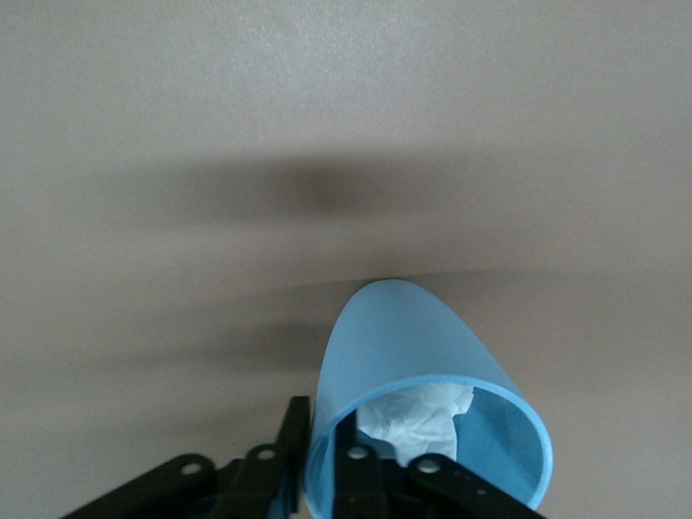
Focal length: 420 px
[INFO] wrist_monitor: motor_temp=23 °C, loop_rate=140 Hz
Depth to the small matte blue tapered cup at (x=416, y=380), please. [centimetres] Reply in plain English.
From where the picture was taken, the small matte blue tapered cup at (x=416, y=380) is about 12.6 centimeters away.

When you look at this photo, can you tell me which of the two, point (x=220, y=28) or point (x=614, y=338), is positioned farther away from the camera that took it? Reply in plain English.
Comparing point (x=614, y=338) and point (x=220, y=28), the more distant object is point (x=614, y=338).

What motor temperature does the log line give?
The log line gives a motor temperature of 23 °C.

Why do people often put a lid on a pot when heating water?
A lid keeps the heat in, so the water boils sooner.

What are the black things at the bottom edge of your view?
They are the fingers of your gripper.

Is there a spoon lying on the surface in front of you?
No, there is no spoon on the surface.

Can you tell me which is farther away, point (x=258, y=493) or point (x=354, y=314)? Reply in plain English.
Given point (x=258, y=493) and point (x=354, y=314), the farther one from the lens is point (x=354, y=314).

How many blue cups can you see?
Just one.

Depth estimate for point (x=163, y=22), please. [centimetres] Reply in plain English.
The distance between the lens and point (x=163, y=22) is 17.5 centimeters.

